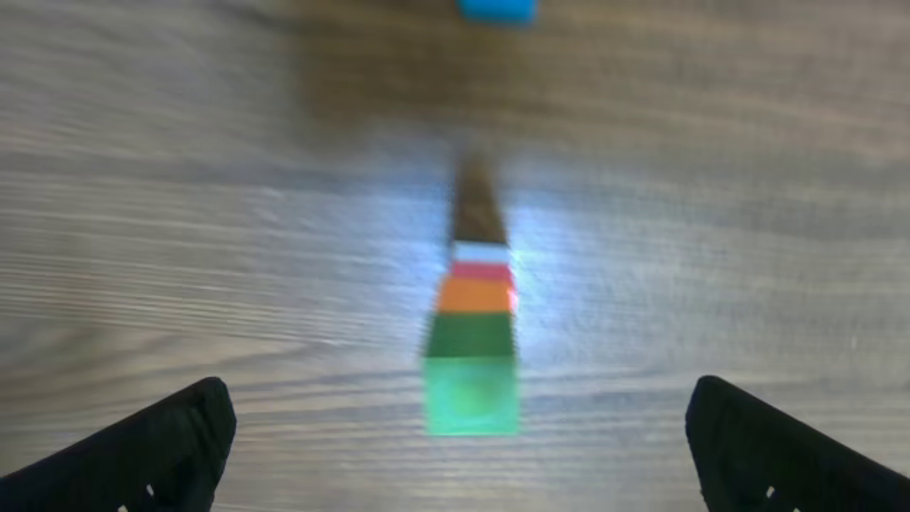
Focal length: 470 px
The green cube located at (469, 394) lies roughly 2.7cm from the fingertips.
